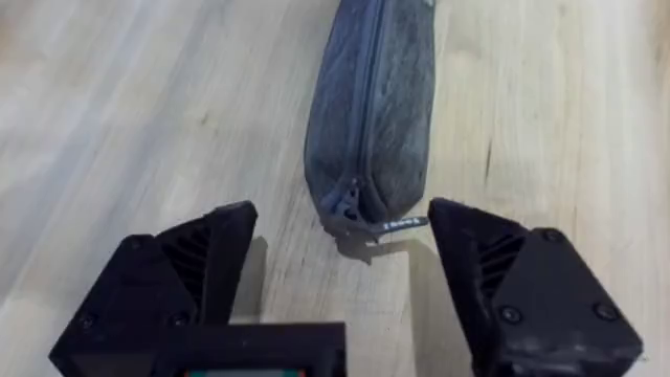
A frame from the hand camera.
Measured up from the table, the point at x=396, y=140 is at 65 millimetres.
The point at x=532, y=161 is 0 millimetres above the table.
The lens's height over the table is 251 millimetres.
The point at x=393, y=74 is 82 millimetres above the table.
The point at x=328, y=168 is 47 millimetres above the table.
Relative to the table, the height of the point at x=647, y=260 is 0 millimetres.
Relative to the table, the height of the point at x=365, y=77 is 87 millimetres.
